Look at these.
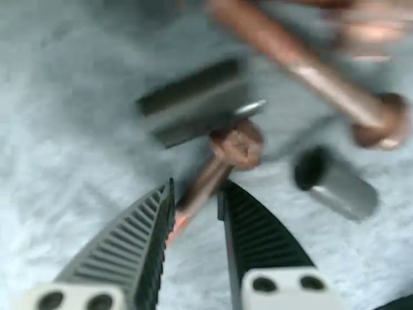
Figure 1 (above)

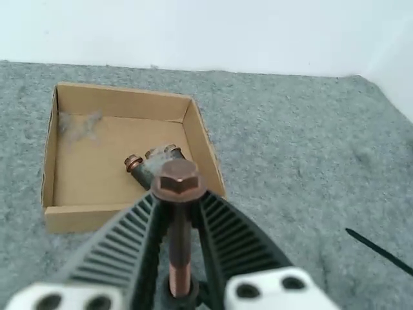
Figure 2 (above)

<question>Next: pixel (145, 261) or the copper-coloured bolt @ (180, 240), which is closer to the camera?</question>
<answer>pixel (145, 261)</answer>
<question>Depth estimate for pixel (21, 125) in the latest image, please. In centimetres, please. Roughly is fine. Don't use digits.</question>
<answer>thirty-eight centimetres</answer>
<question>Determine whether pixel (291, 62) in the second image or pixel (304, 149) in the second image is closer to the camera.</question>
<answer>pixel (304, 149) in the second image</answer>
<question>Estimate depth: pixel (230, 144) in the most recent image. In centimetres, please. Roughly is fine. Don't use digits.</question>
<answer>forty-six centimetres</answer>
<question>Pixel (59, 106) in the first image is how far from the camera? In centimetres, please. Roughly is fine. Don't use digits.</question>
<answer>ten centimetres</answer>
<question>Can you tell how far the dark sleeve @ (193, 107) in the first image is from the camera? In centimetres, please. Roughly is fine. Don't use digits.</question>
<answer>ten centimetres</answer>
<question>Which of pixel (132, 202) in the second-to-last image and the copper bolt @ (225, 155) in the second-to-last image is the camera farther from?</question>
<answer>pixel (132, 202) in the second-to-last image</answer>
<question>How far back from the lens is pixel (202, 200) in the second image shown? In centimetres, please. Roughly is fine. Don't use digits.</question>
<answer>twelve centimetres</answer>
